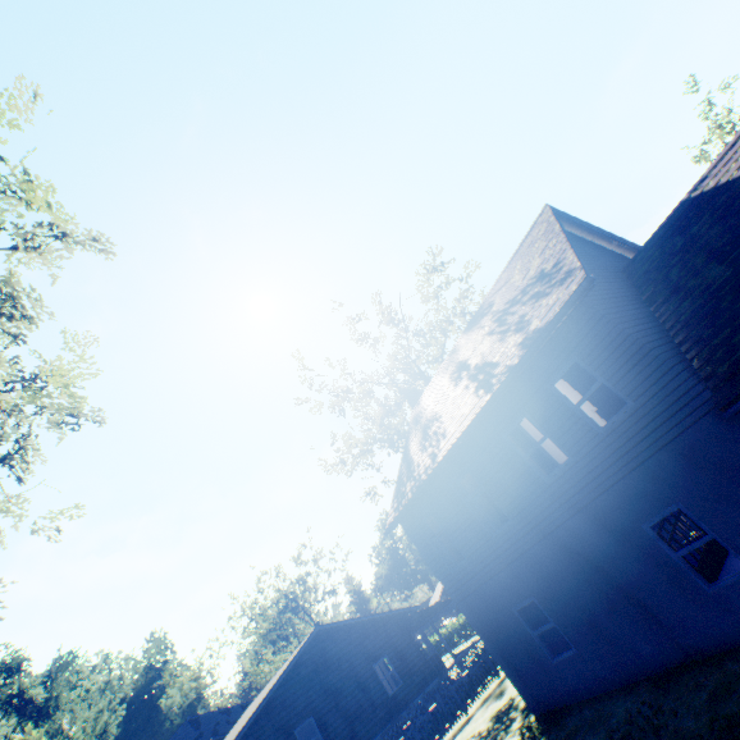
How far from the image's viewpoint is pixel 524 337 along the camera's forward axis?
10.9 metres

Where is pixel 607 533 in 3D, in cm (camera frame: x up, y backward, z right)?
(-389, -981, 562)

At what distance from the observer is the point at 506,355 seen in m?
11.6

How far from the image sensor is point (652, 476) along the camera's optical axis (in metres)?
8.95

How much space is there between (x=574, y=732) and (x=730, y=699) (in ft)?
13.8

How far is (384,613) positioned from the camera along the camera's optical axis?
23.9m

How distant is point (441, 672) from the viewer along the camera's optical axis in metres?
23.7

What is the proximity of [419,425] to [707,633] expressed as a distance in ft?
36.3

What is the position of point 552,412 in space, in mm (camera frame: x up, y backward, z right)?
(-1091, -10366, 4549)

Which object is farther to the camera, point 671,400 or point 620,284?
point 620,284

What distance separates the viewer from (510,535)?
38.8 feet

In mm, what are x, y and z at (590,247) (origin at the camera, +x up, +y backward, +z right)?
(4188, -14399, 7582)

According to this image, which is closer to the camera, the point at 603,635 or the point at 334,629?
the point at 603,635

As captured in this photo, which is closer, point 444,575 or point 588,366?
point 588,366

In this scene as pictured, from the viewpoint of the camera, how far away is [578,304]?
372 inches

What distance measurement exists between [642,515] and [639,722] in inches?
159

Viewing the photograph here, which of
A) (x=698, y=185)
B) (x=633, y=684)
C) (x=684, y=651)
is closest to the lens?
(x=684, y=651)

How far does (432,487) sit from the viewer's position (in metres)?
13.8

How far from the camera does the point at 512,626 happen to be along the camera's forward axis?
12.3 metres

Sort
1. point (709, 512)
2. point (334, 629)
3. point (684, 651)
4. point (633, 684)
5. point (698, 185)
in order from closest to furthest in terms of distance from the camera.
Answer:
1. point (709, 512)
2. point (684, 651)
3. point (633, 684)
4. point (698, 185)
5. point (334, 629)

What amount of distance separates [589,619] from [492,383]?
21.1 feet

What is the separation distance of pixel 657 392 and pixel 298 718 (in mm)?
21559

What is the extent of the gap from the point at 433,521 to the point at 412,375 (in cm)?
1664
